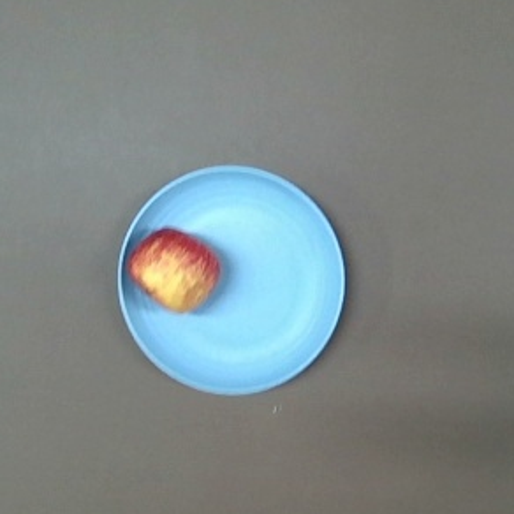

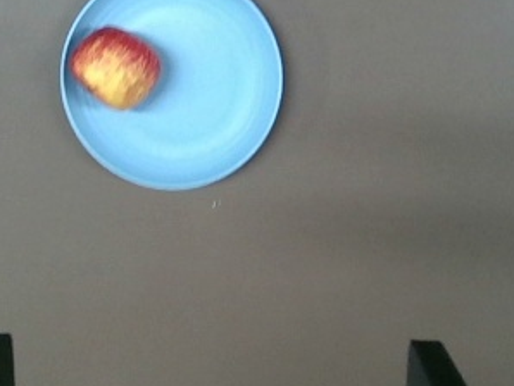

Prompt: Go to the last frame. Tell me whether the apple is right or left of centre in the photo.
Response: Left

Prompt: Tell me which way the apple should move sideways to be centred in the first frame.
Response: Right

